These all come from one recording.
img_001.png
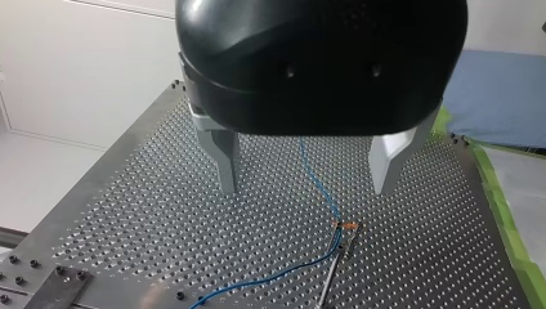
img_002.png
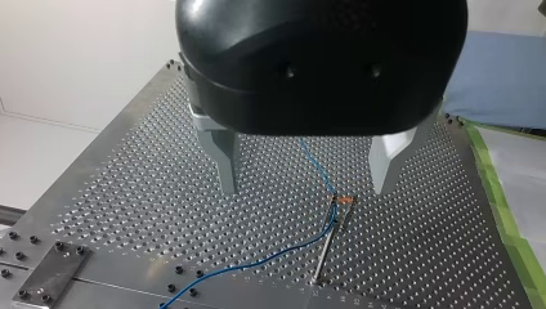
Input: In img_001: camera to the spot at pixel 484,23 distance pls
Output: 136.7 cm
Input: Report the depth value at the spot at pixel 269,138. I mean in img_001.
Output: 91.9 cm
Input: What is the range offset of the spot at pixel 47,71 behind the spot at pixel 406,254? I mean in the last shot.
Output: 108.4 cm
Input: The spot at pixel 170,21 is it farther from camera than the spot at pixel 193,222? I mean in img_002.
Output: yes
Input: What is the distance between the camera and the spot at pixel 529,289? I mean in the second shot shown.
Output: 62.5 cm
